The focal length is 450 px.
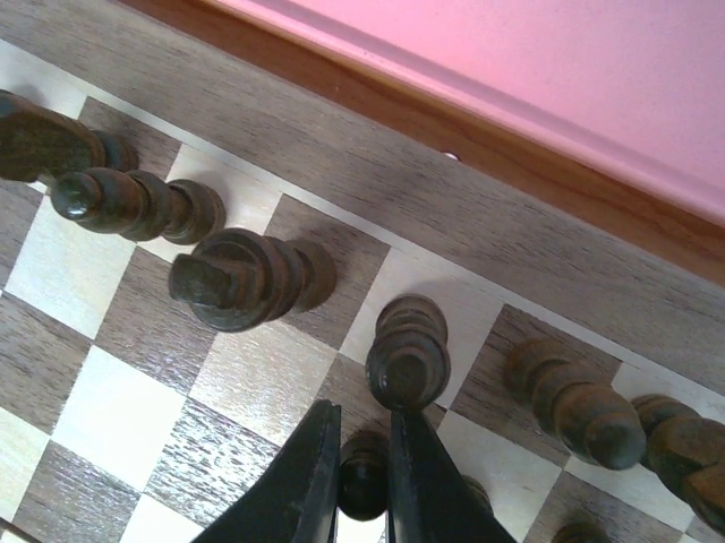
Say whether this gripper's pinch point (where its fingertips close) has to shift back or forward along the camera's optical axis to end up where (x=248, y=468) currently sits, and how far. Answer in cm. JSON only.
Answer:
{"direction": "forward", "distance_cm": 2.0}

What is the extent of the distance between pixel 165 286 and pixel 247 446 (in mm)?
47

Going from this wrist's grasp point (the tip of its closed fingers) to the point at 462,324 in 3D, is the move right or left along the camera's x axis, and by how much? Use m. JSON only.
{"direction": "right", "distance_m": 0.023}

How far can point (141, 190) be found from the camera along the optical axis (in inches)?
3.35

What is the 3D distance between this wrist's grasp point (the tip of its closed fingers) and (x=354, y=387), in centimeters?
1.7

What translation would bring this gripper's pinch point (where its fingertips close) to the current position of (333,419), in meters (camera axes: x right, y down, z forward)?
(-0.006, -0.007, -0.015)

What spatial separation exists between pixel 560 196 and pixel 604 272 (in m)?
0.032

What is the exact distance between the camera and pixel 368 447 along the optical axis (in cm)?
9.8

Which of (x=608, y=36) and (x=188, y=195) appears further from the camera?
(x=608, y=36)

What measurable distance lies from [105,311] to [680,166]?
0.534 ft

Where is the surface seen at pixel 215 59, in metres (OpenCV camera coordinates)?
(-0.038, -0.055, 0.115)

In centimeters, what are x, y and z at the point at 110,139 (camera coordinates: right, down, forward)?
(-6.4, -3.3, 11.1)

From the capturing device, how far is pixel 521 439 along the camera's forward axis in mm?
107

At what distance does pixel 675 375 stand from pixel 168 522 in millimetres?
134

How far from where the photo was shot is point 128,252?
4.66 inches

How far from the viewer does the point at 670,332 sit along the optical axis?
0.103m

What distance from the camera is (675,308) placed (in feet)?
0.336

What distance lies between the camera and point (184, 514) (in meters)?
0.118

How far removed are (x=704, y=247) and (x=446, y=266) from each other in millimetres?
77

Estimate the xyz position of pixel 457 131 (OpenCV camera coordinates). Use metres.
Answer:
(0.028, -0.041, 0.130)

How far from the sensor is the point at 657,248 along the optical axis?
125 mm

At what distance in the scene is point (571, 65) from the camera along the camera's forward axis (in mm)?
125

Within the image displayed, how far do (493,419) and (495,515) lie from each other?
2.4 centimetres
